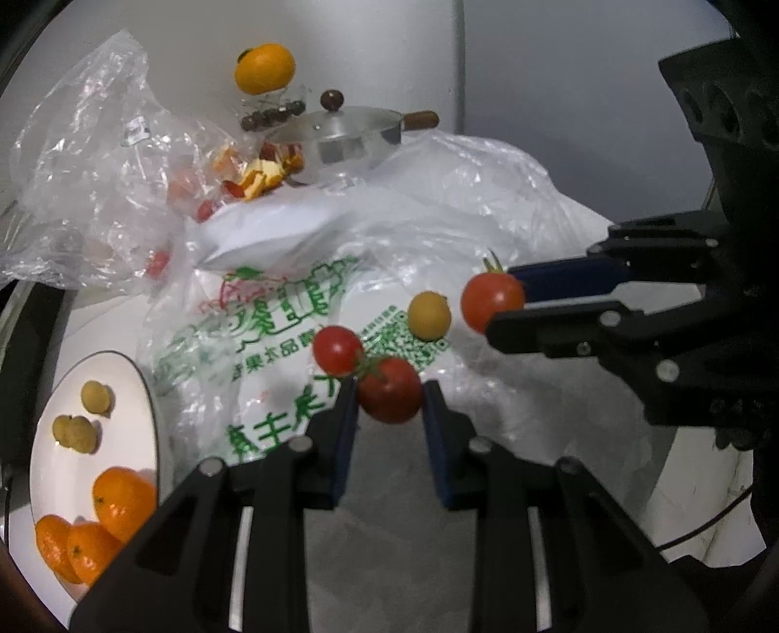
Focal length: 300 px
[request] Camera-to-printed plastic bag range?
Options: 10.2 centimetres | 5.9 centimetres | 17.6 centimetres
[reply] 17.6 centimetres
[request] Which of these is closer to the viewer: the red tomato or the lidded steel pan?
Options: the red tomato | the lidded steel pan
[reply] the red tomato
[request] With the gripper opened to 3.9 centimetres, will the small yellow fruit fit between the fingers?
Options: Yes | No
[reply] Yes
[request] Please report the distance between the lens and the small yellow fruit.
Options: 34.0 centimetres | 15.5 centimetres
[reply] 15.5 centimetres
